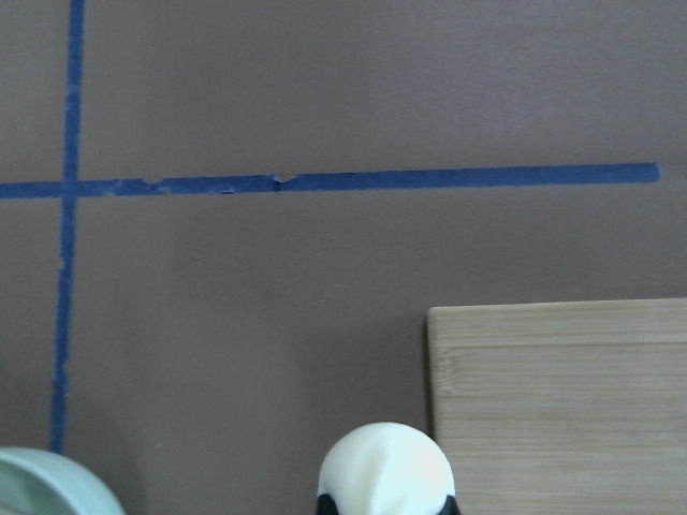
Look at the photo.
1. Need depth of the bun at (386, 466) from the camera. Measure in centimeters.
The camera is 14 cm from the bun at (386, 466).
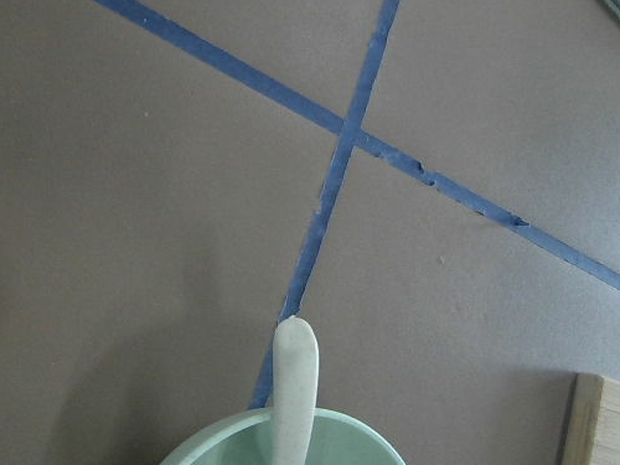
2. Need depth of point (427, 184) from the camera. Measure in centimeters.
The camera is 33 cm from point (427, 184).
